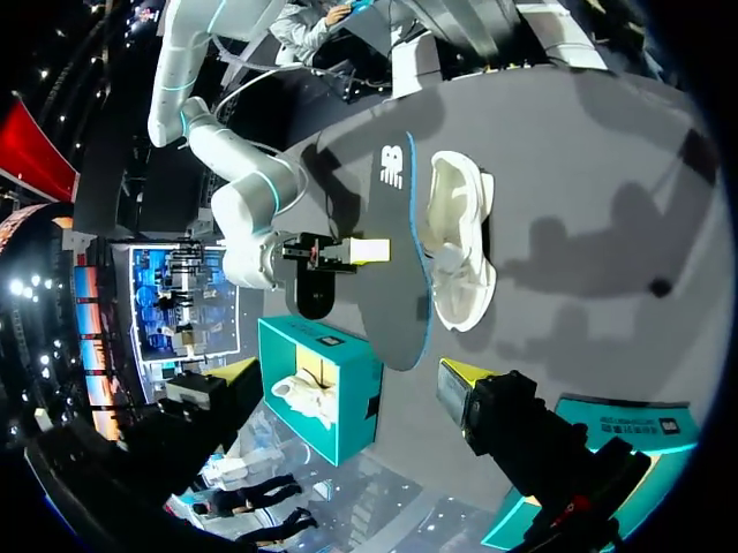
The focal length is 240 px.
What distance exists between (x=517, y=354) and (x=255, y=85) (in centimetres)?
304.9

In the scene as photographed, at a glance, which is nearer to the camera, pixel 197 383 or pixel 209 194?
pixel 197 383

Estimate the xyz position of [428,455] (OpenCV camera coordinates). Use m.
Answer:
(0.164, 0.428, 0.443)

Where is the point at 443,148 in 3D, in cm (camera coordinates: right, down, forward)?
(17.1, -25.6, 42.5)

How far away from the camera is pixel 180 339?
4.535m

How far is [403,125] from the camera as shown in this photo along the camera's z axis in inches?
19.20

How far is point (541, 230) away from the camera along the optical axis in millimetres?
310

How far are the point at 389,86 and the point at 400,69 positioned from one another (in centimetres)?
82.7

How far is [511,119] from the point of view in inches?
12.47

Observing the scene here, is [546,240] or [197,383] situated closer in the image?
[197,383]

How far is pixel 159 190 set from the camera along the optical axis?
156.1 cm

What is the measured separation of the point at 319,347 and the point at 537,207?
19.97 inches

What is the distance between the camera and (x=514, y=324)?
34.5 cm

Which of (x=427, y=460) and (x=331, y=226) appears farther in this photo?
(x=331, y=226)

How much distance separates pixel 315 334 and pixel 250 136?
231.6 cm

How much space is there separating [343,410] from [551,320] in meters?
0.430

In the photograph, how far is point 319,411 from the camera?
0.565m

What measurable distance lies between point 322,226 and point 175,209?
1934 mm

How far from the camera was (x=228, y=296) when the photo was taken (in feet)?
13.073

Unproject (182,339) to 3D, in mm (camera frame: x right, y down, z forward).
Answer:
(-4196, 1542, 4575)

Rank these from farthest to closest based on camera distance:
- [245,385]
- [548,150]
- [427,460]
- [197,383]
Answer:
[427,460], [548,150], [245,385], [197,383]

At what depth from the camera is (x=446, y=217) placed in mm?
388

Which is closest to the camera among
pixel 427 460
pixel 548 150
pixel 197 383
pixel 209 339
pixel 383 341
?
pixel 197 383
